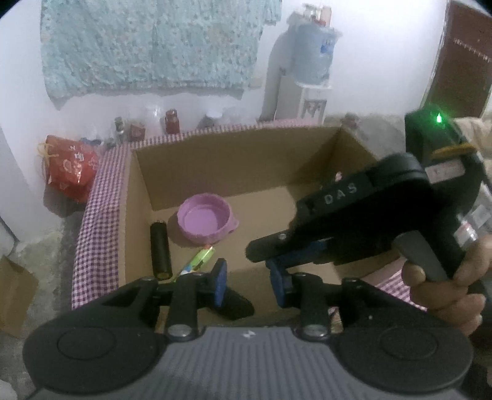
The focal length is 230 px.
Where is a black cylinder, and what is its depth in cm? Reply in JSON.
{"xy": [159, 243], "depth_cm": 27.9}
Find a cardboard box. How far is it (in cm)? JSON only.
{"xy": [262, 170], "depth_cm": 35.1}
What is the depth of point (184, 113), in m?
1.334
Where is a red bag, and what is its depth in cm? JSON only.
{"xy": [72, 163], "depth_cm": 72.2}
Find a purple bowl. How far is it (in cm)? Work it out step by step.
Pixel: (205, 218)
Opposite edges: (181, 231), (229, 205)
Apparent size = √((229 − 181)² + (231 − 205)²) = 55 px
Actual size ≈ 7.4 cm
Distance = focal length × actual size / apparent size = 230 × 7.4 / 55 = 30.9 cm
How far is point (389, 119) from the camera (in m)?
2.056
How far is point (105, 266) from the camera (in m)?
0.265
